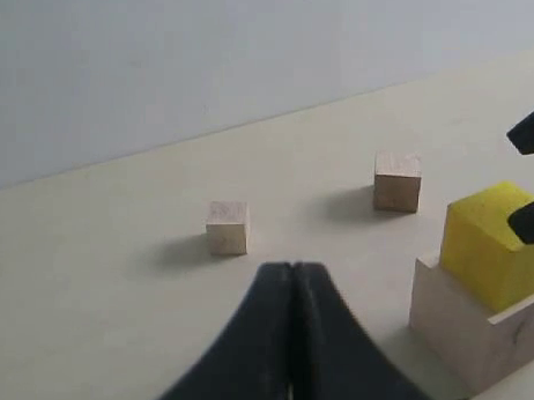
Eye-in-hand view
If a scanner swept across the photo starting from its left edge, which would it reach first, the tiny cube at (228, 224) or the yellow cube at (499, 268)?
The tiny cube.
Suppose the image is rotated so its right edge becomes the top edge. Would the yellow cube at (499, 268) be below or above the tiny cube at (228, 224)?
Above.
